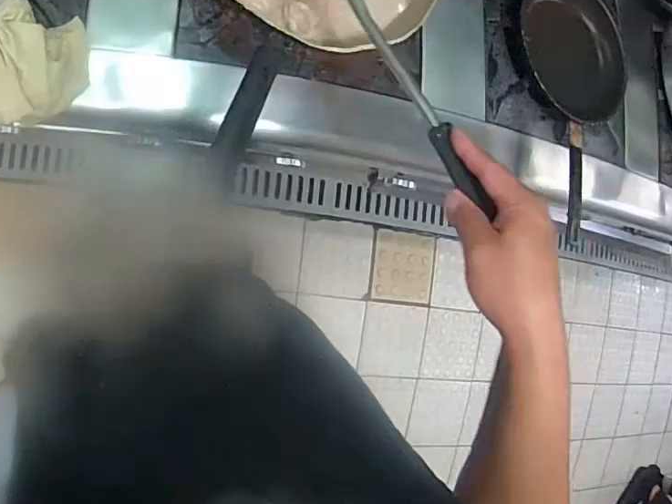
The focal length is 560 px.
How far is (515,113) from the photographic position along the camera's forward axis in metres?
0.740

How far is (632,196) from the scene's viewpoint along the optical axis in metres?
0.900

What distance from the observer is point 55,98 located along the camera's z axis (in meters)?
0.510

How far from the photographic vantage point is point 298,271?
4.672ft

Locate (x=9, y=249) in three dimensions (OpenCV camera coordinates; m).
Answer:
(-0.766, -0.011, 1.169)

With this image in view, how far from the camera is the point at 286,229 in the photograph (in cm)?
141.0

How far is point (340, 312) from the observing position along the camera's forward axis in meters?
1.458

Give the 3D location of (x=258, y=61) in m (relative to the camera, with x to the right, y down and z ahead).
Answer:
(-0.067, -0.185, 0.525)

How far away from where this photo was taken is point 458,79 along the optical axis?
0.705 metres

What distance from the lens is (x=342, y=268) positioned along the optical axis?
4.833 feet

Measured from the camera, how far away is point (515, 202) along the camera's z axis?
390mm

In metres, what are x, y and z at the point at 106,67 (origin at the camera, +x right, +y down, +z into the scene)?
(-0.563, -0.487, 1.305)
